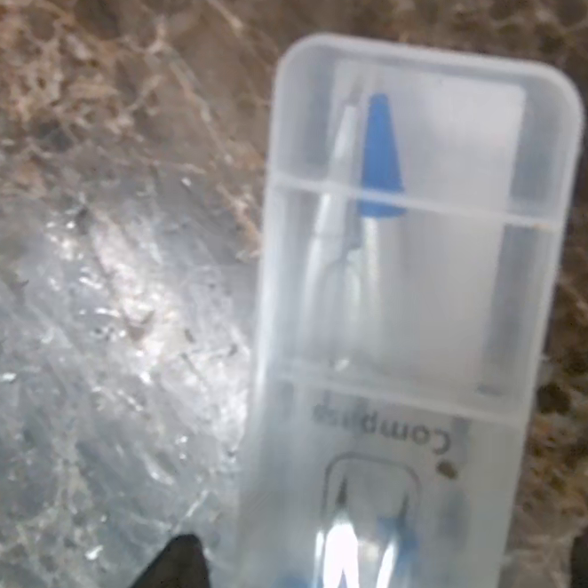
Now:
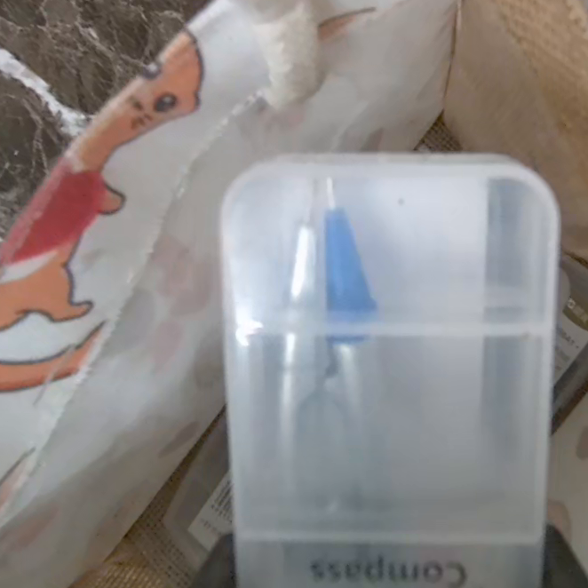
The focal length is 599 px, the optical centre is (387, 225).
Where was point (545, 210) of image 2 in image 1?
moved
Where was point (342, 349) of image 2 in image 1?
moved
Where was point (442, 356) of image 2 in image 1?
moved
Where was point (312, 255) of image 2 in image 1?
moved
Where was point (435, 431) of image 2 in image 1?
moved
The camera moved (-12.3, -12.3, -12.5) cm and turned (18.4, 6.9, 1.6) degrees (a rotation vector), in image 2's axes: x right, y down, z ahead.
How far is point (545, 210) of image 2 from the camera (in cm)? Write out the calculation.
In image 1: it moved, so can't triangulate
Estimated depth ≈ 7.5 cm
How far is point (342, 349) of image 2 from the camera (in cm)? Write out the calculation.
In image 1: it moved, so can't triangulate
Estimated depth ≈ 7.8 cm
